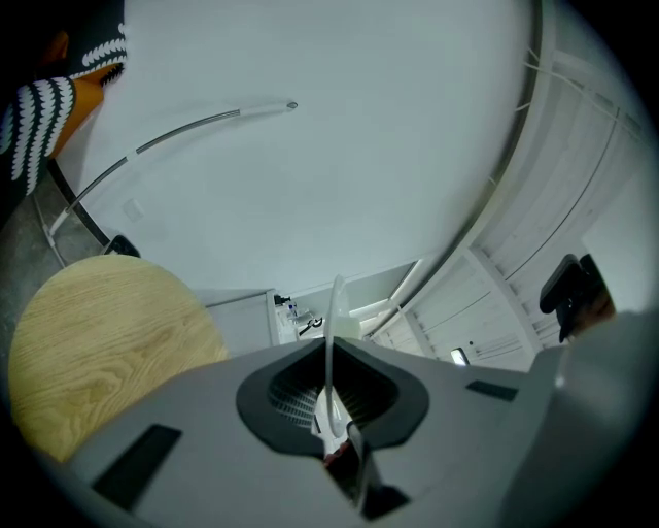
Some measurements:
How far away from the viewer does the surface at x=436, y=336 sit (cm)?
211.9 cm.
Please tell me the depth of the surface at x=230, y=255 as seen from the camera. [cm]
71.5 cm.
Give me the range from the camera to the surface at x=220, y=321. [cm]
89.4 cm.
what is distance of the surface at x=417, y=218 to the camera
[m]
0.970 m.
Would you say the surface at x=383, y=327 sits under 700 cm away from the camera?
Yep.
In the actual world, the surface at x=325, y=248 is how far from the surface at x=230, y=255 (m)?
0.529 m.
